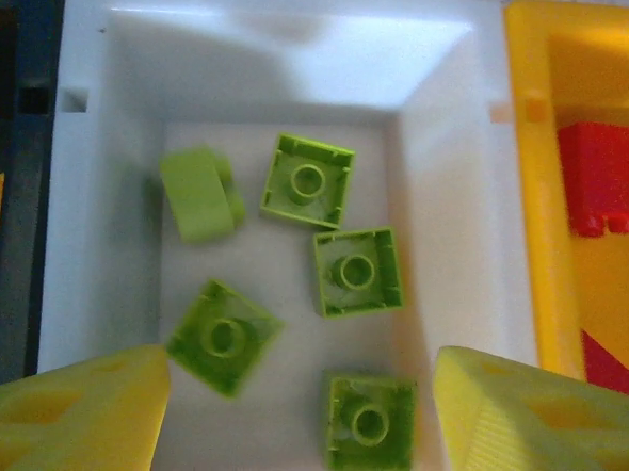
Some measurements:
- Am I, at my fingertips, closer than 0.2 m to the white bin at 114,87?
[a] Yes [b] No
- a
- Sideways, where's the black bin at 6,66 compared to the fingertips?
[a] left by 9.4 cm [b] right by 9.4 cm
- a
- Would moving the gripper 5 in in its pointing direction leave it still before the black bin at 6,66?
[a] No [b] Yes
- a
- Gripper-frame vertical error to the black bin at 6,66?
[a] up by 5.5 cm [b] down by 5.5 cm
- a
